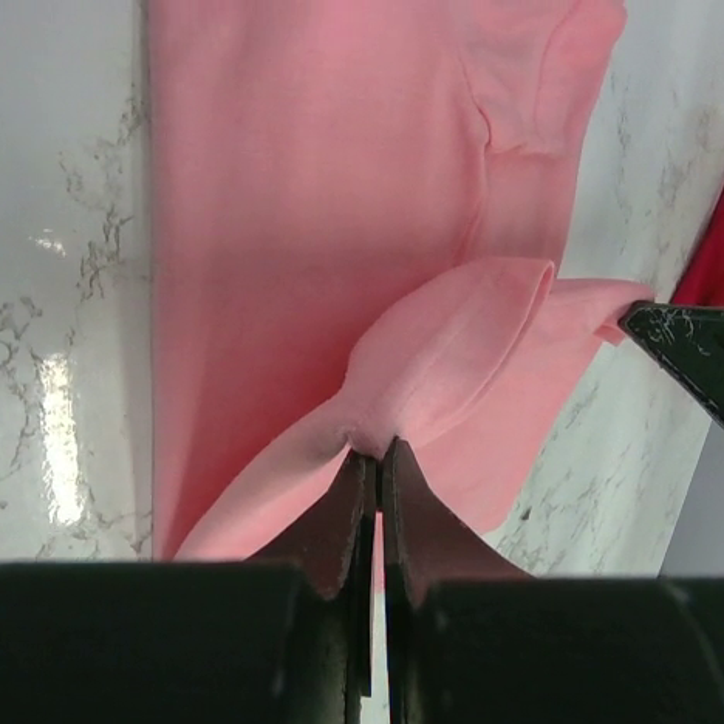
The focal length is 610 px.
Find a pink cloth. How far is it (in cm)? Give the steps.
Pixel: (365, 161)
Edge pixels: (157, 279), (553, 275)
Apparent size = √((553 - 157)² + (279 - 275)²) = 396 px
Physical size ≈ 13.2 cm
Distance from the camera = focal length × physical size / apparent size = 610 × 13.2 / 396 = 20.3 cm
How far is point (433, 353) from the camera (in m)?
0.172
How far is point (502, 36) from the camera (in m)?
0.232
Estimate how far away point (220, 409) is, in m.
0.199
